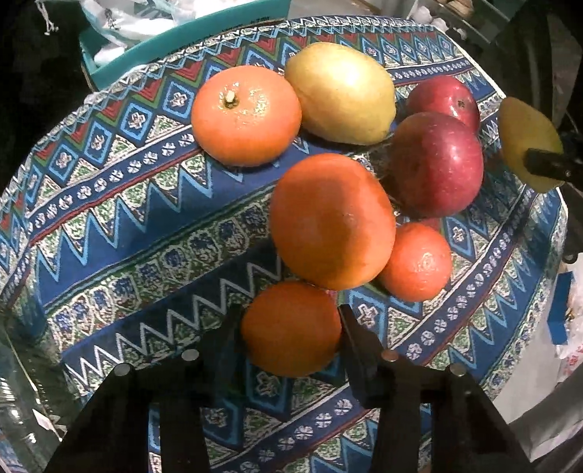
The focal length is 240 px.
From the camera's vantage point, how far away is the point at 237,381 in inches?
4.43

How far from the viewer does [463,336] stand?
0.433 feet

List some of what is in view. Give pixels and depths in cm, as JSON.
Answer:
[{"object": "small orange", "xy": [292, 328], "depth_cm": 8.8}, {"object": "patterned tablecloth", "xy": [134, 204], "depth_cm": 12.9}, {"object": "yellow pear", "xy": [343, 93], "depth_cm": 11.8}]

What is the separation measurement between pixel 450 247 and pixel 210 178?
0.607 feet

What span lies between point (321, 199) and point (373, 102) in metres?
0.08

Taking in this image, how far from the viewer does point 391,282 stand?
0.12 meters

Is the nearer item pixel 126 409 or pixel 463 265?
pixel 126 409

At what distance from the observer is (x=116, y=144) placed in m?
0.13

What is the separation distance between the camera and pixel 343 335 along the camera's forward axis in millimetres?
95

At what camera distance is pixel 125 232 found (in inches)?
4.81

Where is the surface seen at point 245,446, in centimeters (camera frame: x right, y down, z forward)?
(-2.6, 11.9, 9.5)

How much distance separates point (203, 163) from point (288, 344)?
0.12 m

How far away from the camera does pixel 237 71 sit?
4.24 inches

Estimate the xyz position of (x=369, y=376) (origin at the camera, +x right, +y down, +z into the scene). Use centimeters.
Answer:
(2.6, 4.6, 6.6)

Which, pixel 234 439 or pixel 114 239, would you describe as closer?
pixel 234 439

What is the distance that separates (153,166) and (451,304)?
234mm

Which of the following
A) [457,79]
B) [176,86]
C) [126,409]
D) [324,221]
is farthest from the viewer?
[457,79]

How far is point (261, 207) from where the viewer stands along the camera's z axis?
14.8 cm
